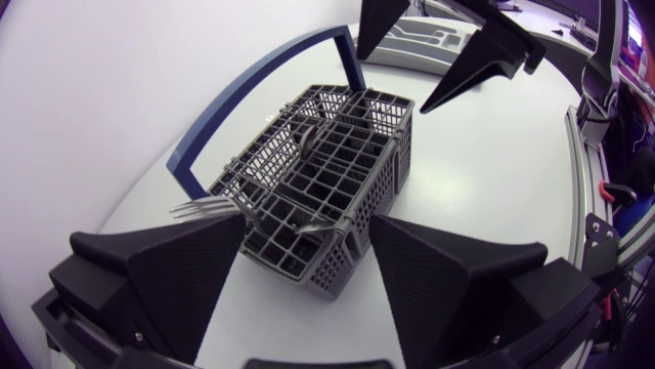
Input: How far is pixel [273, 36] from where the picture was taken?
(A) 0.724m (B) 0.412m
Output: A
Input: What's the camera's distance to pixel [389, 287]?
(A) 0.082m (B) 0.045m
Output: A
Input: Please verify whether the lens is less than 2m from pixel [244, 50].
(A) No (B) Yes
Output: B
Input: Which is the far one, pixel [200, 70] or pixel [287, 229]?
(A) pixel [200, 70] (B) pixel [287, 229]
Output: A
Input: distance from camera to pixel [511, 222]?
(A) 0.219m (B) 0.110m (C) 0.155m (D) 0.309m
Output: A
Input: For this image, determine the depth of pixel [276, 120].
(A) 0.273m (B) 0.761m (C) 0.456m (D) 1.270m
Output: A
